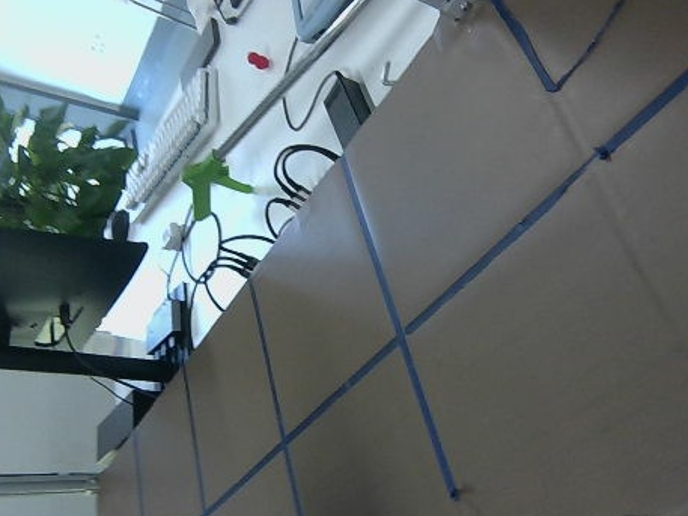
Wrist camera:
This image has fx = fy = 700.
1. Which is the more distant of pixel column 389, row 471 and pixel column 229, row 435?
Pixel column 229, row 435
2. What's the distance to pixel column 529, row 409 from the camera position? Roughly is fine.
Approximately 524 mm
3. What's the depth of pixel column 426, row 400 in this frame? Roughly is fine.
Approximately 620 mm
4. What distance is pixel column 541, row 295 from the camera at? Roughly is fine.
Approximately 529 mm
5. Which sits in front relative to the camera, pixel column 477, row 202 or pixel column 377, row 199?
Pixel column 477, row 202
